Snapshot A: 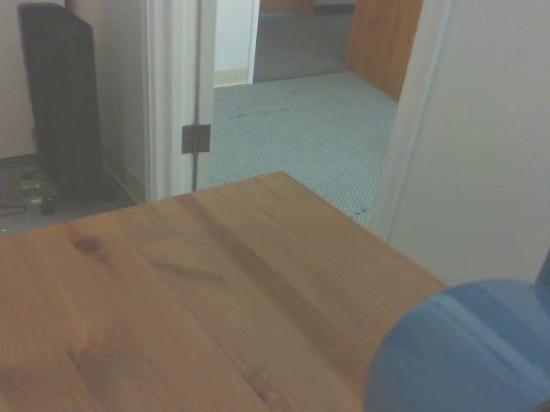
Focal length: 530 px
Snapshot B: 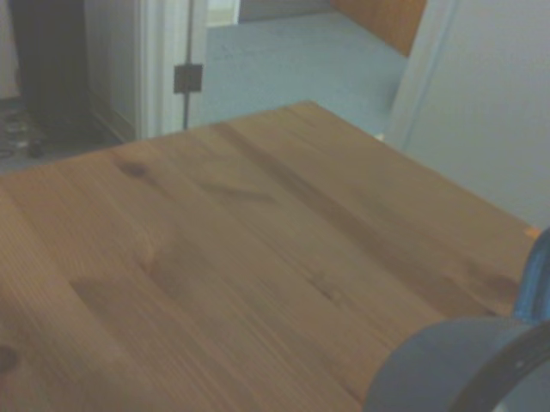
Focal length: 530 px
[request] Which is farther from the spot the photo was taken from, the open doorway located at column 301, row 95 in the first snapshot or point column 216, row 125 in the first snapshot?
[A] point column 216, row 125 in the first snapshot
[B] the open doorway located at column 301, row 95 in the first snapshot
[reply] B
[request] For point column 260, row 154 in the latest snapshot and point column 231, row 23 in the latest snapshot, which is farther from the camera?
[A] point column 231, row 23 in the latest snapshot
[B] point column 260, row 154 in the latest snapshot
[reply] A
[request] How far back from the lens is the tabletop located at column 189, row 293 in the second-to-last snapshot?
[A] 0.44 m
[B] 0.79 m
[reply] A
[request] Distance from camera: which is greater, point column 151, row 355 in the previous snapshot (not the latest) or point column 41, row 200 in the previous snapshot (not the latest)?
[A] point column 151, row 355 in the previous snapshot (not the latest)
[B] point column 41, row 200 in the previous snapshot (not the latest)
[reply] B
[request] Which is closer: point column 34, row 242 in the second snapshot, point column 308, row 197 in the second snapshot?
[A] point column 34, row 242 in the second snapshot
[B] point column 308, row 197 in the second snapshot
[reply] A
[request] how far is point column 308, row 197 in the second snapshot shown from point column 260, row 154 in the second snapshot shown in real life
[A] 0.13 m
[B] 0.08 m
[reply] B
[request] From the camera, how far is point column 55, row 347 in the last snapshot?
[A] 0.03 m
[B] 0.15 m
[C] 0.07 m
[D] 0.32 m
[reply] D
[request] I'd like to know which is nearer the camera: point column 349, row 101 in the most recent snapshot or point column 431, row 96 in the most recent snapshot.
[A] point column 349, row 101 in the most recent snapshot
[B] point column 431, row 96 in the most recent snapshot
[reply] B
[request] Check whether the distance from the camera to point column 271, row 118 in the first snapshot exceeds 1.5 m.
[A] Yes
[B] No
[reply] A
